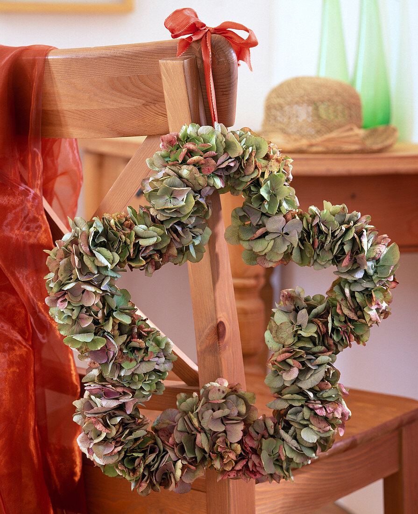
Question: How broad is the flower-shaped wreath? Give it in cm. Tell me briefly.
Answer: The flower-shaped wreath: about 34.6 centimetres.

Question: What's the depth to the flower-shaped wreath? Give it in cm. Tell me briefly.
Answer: Depth: 94.6 centimetres.

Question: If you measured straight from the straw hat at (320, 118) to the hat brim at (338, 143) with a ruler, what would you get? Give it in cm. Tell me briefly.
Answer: Estimated: 6.7 centimetres.

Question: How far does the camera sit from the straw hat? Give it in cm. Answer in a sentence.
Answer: It's roughly 162.5 centimetres from the lens.

